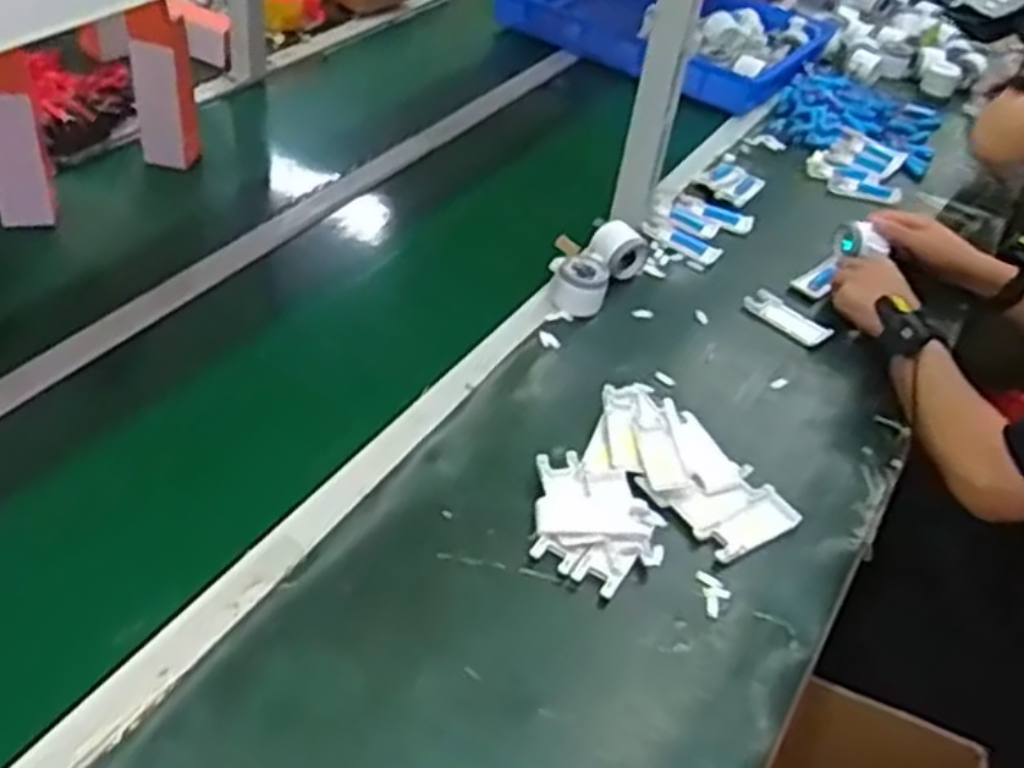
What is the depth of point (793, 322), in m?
1.16
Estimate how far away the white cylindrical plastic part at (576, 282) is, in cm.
113.5
